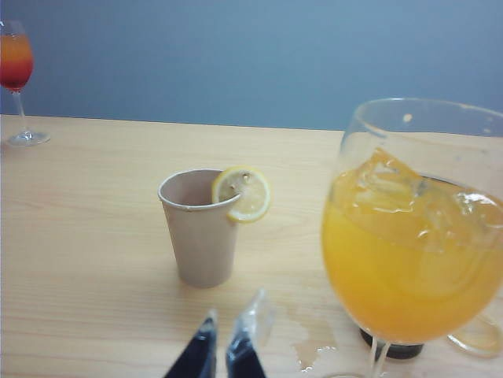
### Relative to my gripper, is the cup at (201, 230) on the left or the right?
I'm going with left.

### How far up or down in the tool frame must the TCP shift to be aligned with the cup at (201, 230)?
The up/down move of the end effector in its own frame that lines it up with the cup at (201, 230) is 3.7 in down.

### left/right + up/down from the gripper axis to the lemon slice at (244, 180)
It's 0.2 in to the left and 2.5 in down in the gripper's frame.

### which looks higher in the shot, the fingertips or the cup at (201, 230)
In the shot, the cup at (201, 230) appears higher than the fingertips.

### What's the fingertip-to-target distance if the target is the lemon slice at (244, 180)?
About 8.6 in.

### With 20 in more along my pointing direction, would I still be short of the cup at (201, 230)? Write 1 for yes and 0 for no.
0

